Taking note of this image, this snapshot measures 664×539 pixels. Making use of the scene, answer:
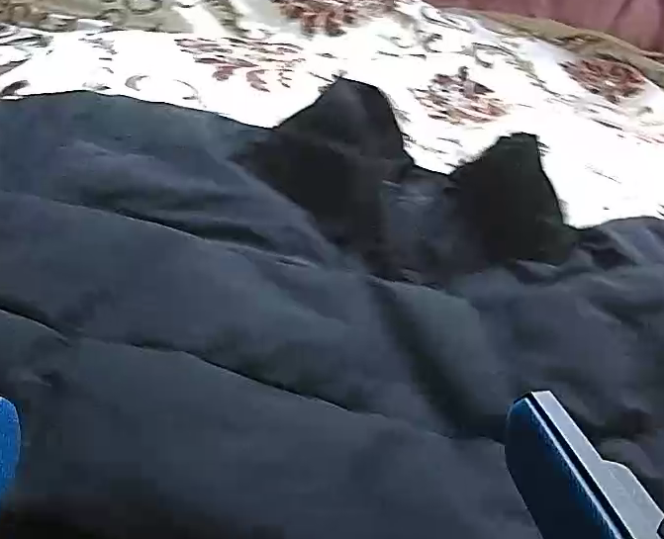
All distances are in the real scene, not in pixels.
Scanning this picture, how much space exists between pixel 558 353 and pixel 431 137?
1.143ft

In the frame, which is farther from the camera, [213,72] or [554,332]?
[213,72]

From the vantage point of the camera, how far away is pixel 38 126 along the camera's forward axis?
0.320 metres

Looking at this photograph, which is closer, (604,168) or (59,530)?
(59,530)

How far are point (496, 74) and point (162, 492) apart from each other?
768mm

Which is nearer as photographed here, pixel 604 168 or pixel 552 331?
pixel 552 331

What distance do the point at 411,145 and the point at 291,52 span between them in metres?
0.154

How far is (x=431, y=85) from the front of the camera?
762 millimetres

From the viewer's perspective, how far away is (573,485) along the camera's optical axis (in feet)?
0.289

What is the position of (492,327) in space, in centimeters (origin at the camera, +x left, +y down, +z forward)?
(-7.7, 2.8, 28.6)

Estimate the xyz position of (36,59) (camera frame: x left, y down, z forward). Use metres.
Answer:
(0.283, -0.202, 0.515)

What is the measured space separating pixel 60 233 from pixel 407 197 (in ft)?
0.798

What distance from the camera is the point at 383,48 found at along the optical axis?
0.822 m

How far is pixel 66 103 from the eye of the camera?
0.343 metres

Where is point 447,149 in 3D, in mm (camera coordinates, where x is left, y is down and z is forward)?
(-109, -109, 553)

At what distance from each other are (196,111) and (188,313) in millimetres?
206

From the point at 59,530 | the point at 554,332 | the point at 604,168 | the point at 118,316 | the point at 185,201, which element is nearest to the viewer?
the point at 59,530

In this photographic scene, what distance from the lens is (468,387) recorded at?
242mm

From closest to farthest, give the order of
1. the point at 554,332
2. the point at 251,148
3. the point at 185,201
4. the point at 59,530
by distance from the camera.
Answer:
the point at 59,530, the point at 554,332, the point at 185,201, the point at 251,148

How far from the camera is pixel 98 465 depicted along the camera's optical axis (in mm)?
169

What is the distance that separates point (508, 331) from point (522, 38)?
72.2 cm

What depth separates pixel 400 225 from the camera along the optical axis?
1.291 ft

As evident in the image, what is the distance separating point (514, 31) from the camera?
3.003 ft
